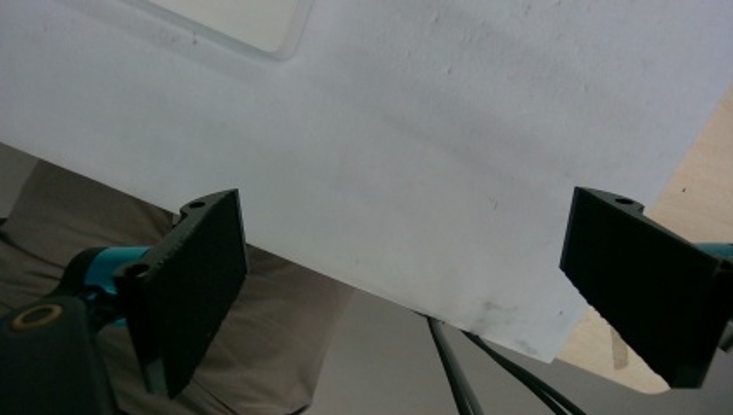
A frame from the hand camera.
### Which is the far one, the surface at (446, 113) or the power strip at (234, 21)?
the surface at (446, 113)

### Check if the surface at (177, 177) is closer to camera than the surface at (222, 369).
yes

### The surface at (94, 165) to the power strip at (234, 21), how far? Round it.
6 inches

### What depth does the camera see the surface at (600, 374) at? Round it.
12 inches

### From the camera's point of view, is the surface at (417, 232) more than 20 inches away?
no

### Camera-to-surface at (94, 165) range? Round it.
11 inches

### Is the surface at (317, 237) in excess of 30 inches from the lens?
no

